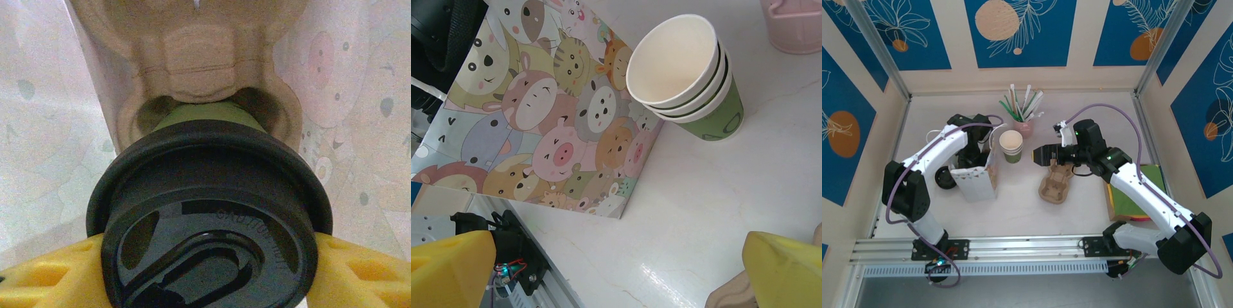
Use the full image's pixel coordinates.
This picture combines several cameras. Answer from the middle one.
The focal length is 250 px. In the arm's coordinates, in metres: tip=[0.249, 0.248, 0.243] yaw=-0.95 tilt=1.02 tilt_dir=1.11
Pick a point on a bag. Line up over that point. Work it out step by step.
Bag: pixel (552, 128)
Spot straight below the gripper: (751, 251)
Gap right in the image ≈ -0.118 m
Gap up in the image ≈ 0.108 m
Image right, in the arm's axes = (cos(yaw), sin(yaw)) = (cos(-0.95), sin(-0.95)) = (0.582, -0.813)
Image up, in the arm's axes = (-sin(yaw), cos(yaw)) = (0.813, 0.582)
Move = gap right × image right + gap up × image up = -0.118 × (0.582, -0.813) + 0.108 × (0.813, 0.582) = (0.019, 0.159) m
Goal = tip + move = (0.249, 0.248) + (0.019, 0.159) = (0.268, 0.407) m
Length of the move = √(0.019² + 0.159²) = 0.160 m
Lined up before the move (within 0.02 m)? 0.160 ≥ 0.02, so no
